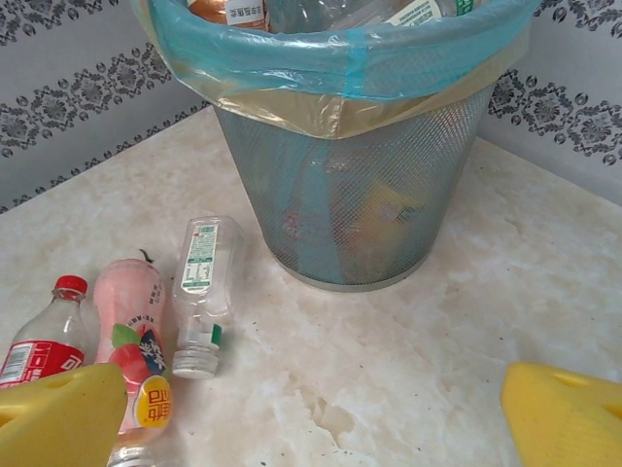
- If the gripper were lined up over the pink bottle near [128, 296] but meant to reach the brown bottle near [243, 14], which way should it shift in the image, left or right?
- right
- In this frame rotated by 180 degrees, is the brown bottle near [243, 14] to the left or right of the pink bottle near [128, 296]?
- left
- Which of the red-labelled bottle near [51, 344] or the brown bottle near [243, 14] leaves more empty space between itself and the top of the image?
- the red-labelled bottle
